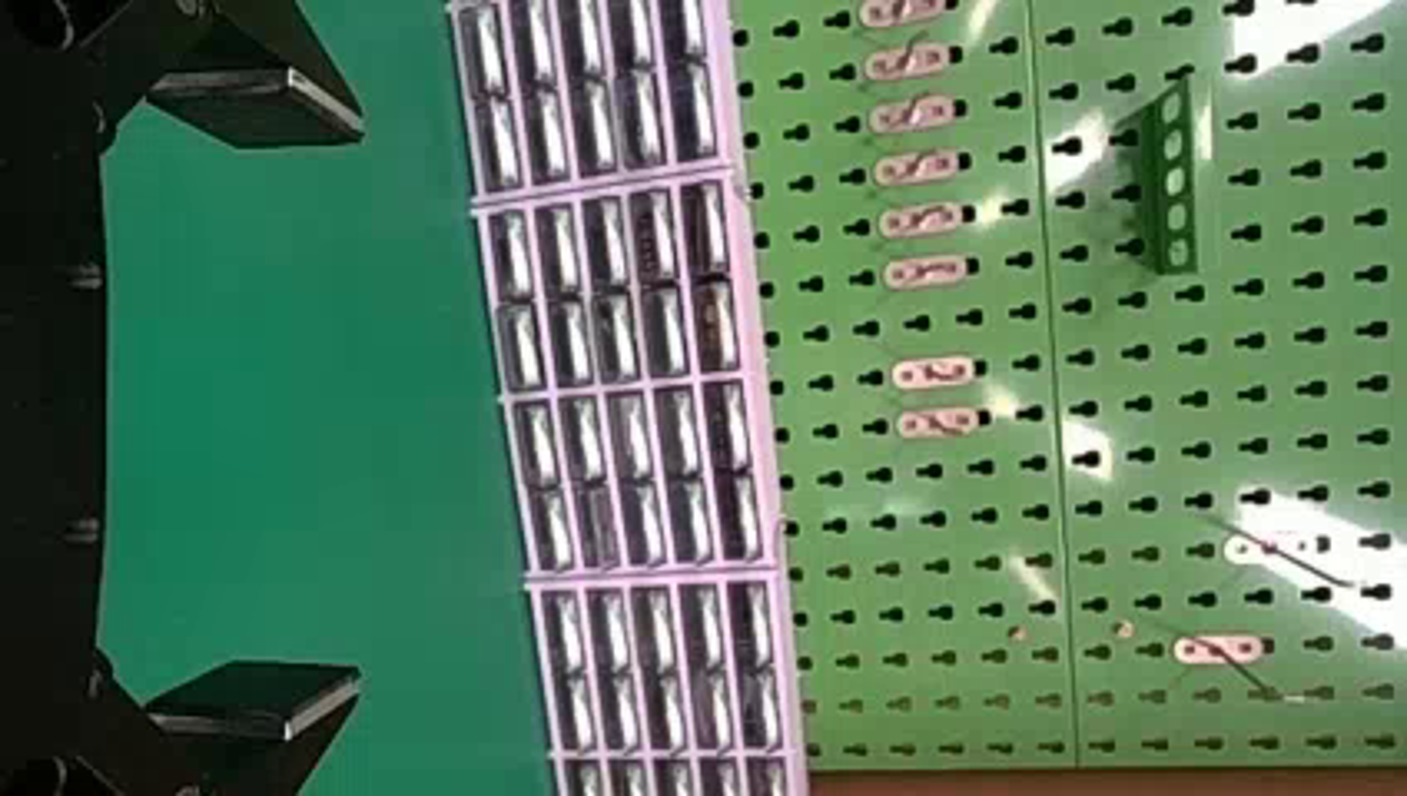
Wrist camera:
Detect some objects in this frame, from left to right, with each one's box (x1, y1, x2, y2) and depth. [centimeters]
1. pink plastic grid tray: [471, 0, 806, 796]; 61.1 cm
2. green perforated pegboard: [737, 0, 1407, 769]; 69.0 cm

